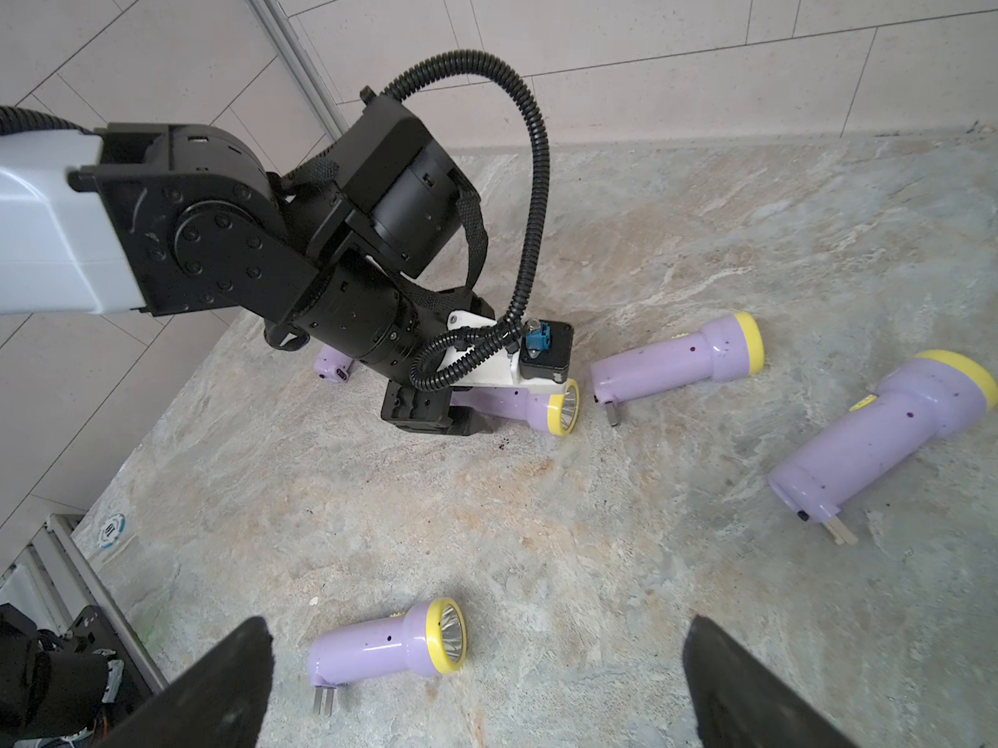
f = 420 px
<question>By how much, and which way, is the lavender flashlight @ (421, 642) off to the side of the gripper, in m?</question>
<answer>0.036 m to the left</answer>
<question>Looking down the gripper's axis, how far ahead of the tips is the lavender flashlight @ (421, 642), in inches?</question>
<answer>5.0 in</answer>
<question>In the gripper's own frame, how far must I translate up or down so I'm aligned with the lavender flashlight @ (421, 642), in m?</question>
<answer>0.186 m down</answer>
